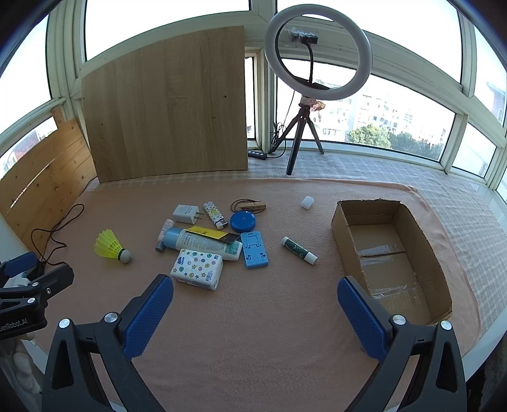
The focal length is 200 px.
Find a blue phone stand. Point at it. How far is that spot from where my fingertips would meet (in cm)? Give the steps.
Where the fingertips would meet: at (256, 273), depth ~ 12.9 cm
Blue phone stand: at (254, 249), depth ~ 33.7 cm
Forward = object depth - fingertip depth = 33.7 - 12.9 = 20.8 cm
Right of the fingertips ~ -0.1 cm
Down from the fingertips ~ 1.6 cm
Total distance = sqrt(forward**2 + right**2 + down**2) = sqrt(20.8**2 + (-0.1)**2 + 1.6**2) = 20.9 cm
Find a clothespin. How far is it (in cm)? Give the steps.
Location: (252, 206)
Opposite edges: (236, 206), (266, 207)
Span in the image = sqrt((266 - 236)**2 + (207 - 206)**2) = 30 px
True span ~ 6.3 cm
Depth = focal length * true span / span in the image = 200 * 6.3 / 30 = 42.0 cm
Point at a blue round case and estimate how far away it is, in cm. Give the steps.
Location: (242, 221)
Opposite edges: (229, 221), (255, 221)
Span in the image = 255 - 229 = 26 px
True span ~ 5.1 cm
Depth = focal length * true span / span in the image = 200 * 5.1 / 26 = 39.2 cm
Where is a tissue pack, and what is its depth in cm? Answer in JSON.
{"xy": [197, 268], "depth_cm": 28.8}
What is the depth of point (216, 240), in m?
0.330
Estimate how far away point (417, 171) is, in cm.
56.5
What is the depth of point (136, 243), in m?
0.357
